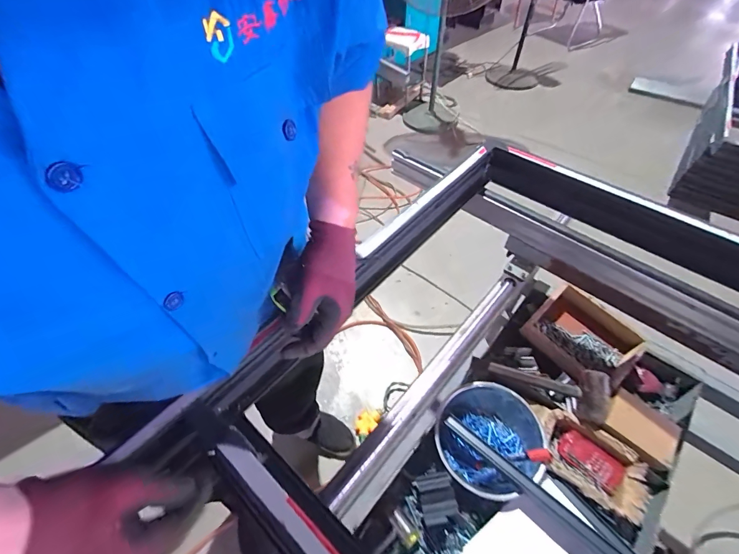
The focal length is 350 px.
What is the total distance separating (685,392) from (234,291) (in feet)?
3.30

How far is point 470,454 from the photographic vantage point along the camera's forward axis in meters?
0.73

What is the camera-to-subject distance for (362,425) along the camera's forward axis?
130.8 cm

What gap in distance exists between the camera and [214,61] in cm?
19.6

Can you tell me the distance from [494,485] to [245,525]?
2.731 feet

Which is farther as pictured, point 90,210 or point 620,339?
point 620,339

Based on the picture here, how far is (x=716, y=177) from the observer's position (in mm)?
1721

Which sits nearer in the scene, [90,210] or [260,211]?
[90,210]

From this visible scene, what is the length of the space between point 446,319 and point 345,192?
1340 mm

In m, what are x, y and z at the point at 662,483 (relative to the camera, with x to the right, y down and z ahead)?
(0.559, 0.395, 0.674)

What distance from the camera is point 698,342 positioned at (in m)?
0.64

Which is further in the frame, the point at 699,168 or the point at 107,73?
the point at 699,168

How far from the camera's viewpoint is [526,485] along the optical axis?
630 mm

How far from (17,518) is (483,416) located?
759 mm

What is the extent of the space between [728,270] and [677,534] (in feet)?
3.60

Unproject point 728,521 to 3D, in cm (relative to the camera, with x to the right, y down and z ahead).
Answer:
(108.3, 73.9, 106.4)

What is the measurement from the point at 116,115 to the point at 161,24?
4.8cm

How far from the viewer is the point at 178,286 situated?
0.859ft

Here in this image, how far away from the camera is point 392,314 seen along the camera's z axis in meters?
1.78

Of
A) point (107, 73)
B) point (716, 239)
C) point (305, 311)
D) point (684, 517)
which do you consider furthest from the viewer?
point (684, 517)

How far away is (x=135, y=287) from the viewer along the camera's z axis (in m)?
0.23

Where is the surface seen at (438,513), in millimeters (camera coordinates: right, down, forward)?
(125, 425, 632)

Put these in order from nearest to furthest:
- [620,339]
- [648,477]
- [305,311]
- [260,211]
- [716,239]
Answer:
[260,211]
[305,311]
[716,239]
[648,477]
[620,339]
